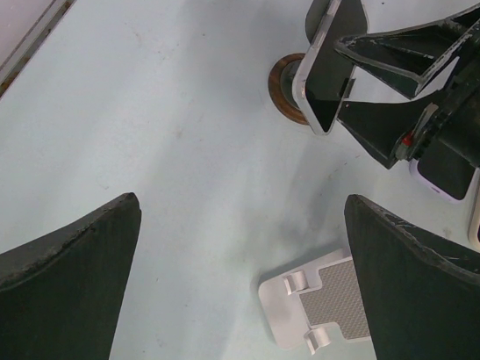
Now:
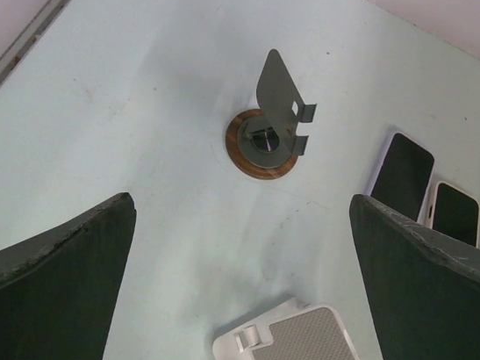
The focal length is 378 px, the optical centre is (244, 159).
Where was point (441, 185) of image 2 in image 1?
out of view
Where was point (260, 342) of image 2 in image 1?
[307, 287]
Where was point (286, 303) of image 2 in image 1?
[332, 253]
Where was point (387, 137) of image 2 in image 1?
hidden
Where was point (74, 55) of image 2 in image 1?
[123, 0]
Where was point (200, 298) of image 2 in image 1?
[247, 243]
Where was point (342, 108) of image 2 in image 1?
hidden
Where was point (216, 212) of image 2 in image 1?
[263, 160]
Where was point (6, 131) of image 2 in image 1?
[60, 73]
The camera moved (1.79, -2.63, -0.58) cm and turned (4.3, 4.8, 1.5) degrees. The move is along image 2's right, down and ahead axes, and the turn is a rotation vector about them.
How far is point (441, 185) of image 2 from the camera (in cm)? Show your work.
Same point in image 1: out of view, so can't triangulate
Depth ~ 51.3 cm
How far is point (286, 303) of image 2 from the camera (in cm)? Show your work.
Same point in image 1: (332, 253)
Lens distortion: small
Corrected for the turn = (332, 253) rotated by (-4.3, -4.8, -1.5) degrees = (303, 280)
Shift in y = 280 - 303 = -23 px
Pixels from centre = 280 - 159 = 121 px
Depth = (focal length * move down - pixels from centre * move ahead) / shift = (378 * (-2.63) - 121 * (-0.58)) / (-23) = (-994.14 - (-70.18)) / (-23) = -923.96 / (-23) = 40.2 cm
